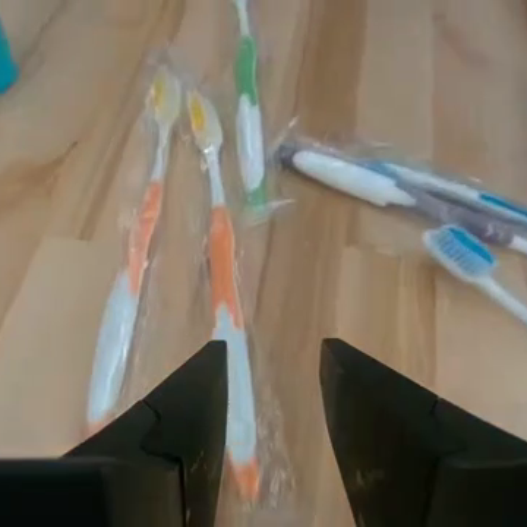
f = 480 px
[request] With 0.23 m more along my pointing direction, would I still be short of the brush located at (x=163, y=103)?
[reply] no
[request] Side of the brush located at (x=163, y=103) with respect to the end effector: left or right? Tell me briefly.
[reply] Compared with the jaws, the brush located at (x=163, y=103) is off to the left.
[request] How far are the fingers' ends from the toothbrush located at (x=205, y=122) in meters? Tell me briefly.
[reply] Measured from the fingertips, the toothbrush located at (x=205, y=122) is 0.173 m away.
